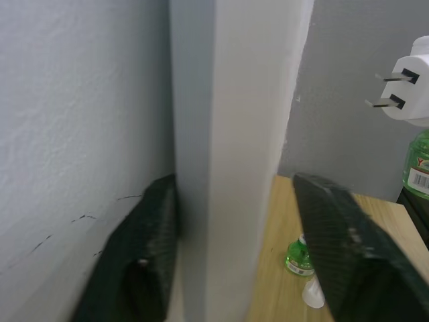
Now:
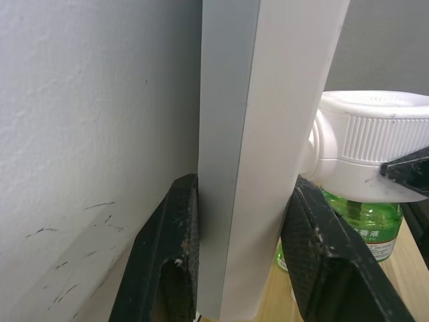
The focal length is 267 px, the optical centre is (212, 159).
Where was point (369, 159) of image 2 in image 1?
moved
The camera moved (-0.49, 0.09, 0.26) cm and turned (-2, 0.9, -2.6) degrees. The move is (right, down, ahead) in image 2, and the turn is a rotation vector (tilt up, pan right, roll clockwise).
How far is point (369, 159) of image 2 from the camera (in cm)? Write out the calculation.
In image 1: it moved, so can't triangulate
Depth by eye ≈ 9.4 cm
